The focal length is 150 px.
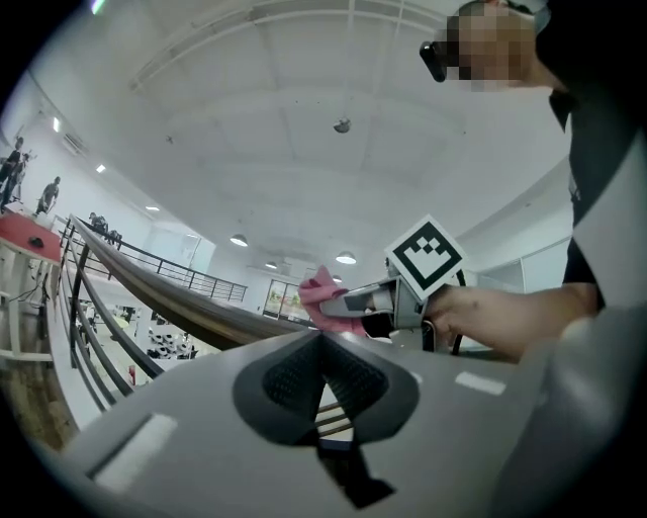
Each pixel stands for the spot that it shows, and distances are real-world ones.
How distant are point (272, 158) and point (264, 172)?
495 millimetres

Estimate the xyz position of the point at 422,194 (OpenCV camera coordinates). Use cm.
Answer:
(199.6, -124.9, 254.9)

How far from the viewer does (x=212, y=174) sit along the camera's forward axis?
3277mm

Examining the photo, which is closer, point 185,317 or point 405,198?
point 185,317

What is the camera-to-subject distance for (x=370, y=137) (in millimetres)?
1967

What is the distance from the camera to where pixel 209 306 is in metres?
0.26

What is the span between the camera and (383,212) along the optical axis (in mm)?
3561

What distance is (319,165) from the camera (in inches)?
107.29

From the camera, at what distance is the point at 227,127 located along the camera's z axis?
206.6 centimetres

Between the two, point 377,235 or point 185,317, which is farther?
point 377,235

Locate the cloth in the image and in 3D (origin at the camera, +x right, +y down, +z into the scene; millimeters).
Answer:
(320, 295), at (1, 52, 207)

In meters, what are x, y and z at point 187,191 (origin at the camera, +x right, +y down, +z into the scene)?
(-3.373, -1.700, 2.987)

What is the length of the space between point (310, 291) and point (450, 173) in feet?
9.28

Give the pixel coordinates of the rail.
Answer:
(152, 293)

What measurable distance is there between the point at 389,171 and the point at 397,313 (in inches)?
122.15

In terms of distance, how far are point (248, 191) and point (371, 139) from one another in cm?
332.1

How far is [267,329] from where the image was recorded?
245 mm

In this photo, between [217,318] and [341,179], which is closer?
[217,318]

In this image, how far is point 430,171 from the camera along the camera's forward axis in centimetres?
217.8
